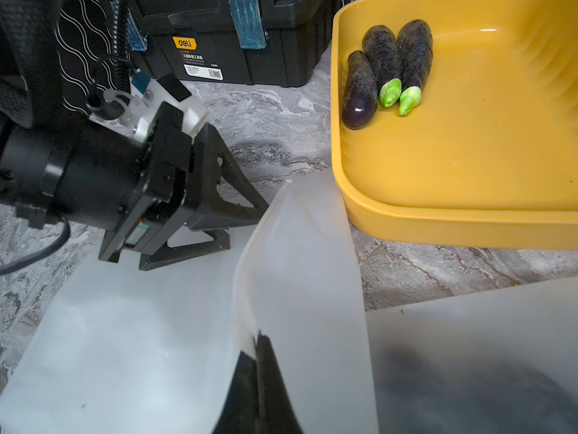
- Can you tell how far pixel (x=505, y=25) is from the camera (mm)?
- 363 millimetres
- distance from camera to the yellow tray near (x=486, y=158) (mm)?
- 280 millimetres
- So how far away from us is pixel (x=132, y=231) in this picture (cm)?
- 14.5 centimetres
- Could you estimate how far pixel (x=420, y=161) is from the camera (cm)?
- 28.9 centimetres
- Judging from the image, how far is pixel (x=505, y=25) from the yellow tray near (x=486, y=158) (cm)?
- 21.8 centimetres
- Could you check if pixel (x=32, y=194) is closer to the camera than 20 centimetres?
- yep
